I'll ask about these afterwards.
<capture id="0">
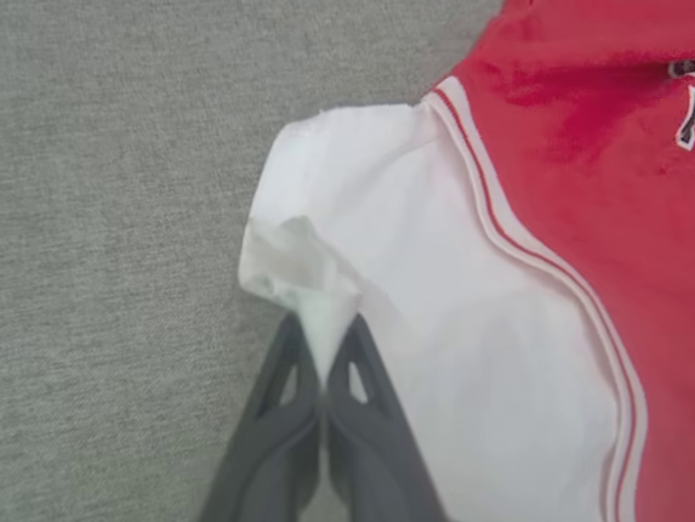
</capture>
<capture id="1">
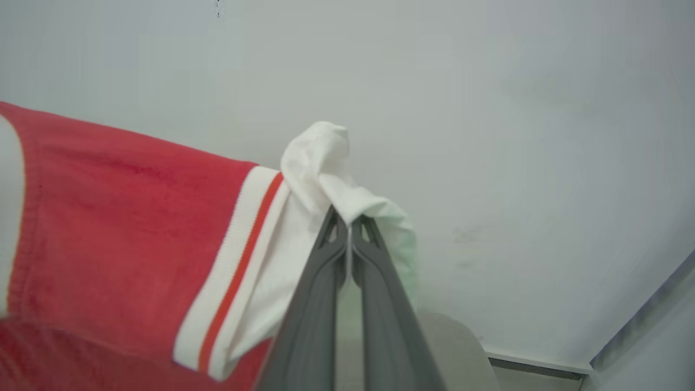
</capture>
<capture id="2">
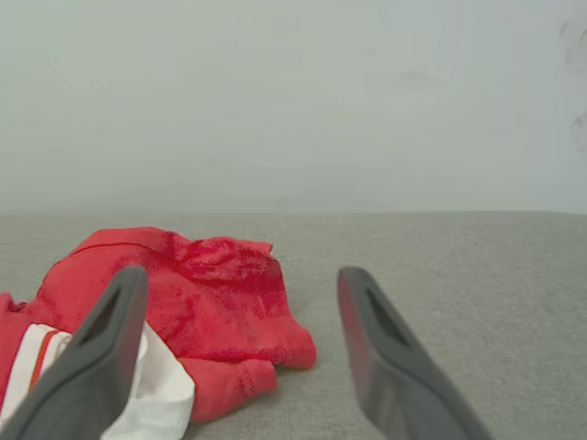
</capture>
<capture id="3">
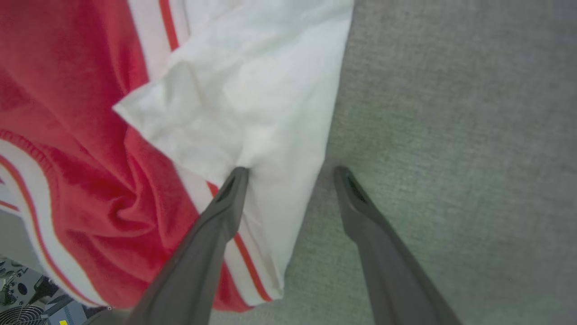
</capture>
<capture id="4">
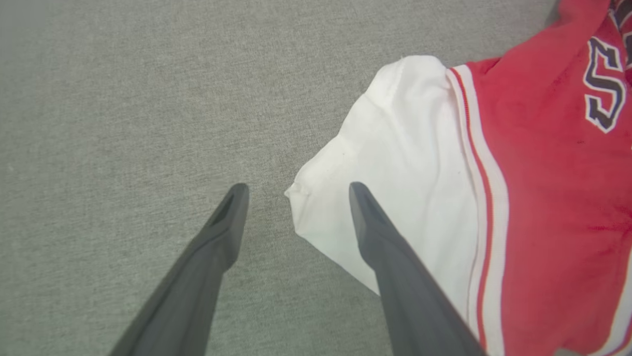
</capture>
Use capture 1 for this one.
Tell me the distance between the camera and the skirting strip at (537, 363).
About 31.5 inches.
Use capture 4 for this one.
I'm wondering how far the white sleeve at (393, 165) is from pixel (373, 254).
About 3.0 inches.
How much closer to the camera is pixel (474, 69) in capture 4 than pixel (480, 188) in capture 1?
17.6 inches.
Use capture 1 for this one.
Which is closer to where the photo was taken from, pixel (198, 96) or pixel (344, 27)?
Pixel (344, 27).
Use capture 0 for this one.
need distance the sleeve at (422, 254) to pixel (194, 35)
About 4.3 inches.
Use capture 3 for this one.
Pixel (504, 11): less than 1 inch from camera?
No.
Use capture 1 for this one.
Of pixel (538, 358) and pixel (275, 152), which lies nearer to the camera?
Pixel (275, 152).
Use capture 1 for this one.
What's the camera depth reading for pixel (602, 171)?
About 21.8 inches.
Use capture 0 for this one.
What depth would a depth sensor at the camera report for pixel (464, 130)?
About 8.0 inches.
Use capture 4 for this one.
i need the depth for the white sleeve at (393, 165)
About 5.7 inches.
